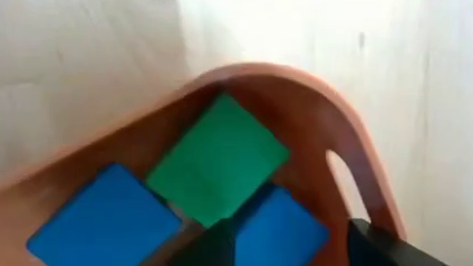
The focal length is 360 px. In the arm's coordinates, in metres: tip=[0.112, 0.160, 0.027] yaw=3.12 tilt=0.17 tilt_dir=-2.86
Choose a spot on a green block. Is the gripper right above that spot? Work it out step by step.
Green block: at (227, 155)
Spot straight below the gripper: (282, 210)
Gap right in the image ≈ -0.018 m
Gap up in the image ≈ 0.020 m
Image right, in the arm's axes = (cos(yaw), sin(yaw)) = (cos(3.12), sin(3.12)) = (-1.000, 0.022)
Image up, in the arm's axes = (-sin(yaw), cos(yaw)) = (-0.022, -1.000)
Move = gap right × image right + gap up × image up = -0.018 × (-1.000, 0.022) + 0.020 × (-0.022, -1.000) = (0.018, -0.020) m
Target = tip + move = (0.112, 0.160) + (0.018, -0.020) = (0.130, 0.140) m
Length of the move = √(0.018² + (-0.020)²) = 0.027 m
Lined up (within 0.02 m)? 0.027 ≥ 0.02, so no
